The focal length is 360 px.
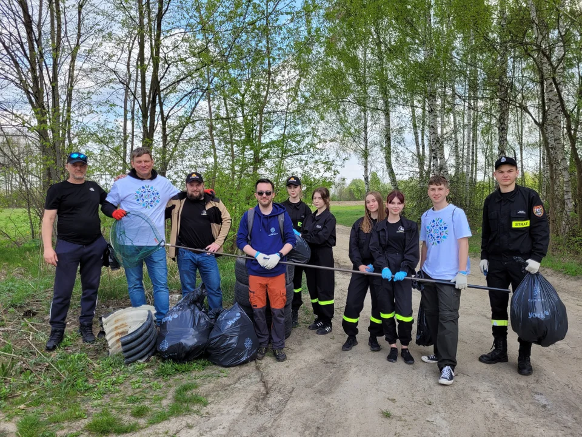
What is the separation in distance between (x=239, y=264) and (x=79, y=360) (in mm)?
1872

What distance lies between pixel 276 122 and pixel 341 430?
677 cm

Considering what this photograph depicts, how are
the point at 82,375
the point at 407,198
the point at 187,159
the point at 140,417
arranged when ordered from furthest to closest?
the point at 407,198
the point at 187,159
the point at 82,375
the point at 140,417

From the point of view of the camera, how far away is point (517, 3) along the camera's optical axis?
8375 millimetres

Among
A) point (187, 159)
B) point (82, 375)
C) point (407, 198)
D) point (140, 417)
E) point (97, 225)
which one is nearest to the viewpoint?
point (140, 417)

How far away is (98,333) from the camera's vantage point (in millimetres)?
4020

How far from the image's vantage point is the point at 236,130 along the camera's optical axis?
7945 millimetres

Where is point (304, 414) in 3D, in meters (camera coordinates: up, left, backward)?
(-1.50, -0.10, -2.74)

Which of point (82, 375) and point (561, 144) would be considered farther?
point (561, 144)

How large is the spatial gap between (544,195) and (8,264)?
648 inches

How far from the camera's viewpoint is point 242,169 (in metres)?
7.69

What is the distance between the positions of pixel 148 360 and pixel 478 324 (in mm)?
4097

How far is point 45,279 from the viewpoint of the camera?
20.5 ft

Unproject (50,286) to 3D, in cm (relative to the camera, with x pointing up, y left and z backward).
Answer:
(-109, 386, -574)

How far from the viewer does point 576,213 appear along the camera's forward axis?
836cm

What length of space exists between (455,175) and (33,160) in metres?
13.4

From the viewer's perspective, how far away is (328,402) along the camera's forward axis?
2906 mm

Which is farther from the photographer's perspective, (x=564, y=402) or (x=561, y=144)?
(x=561, y=144)

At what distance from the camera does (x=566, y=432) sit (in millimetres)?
2488

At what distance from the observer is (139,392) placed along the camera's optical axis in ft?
10.0

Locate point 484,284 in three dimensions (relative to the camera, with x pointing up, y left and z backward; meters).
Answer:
(-1.27, -3.69, -6.85)

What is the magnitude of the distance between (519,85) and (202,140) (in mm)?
11304
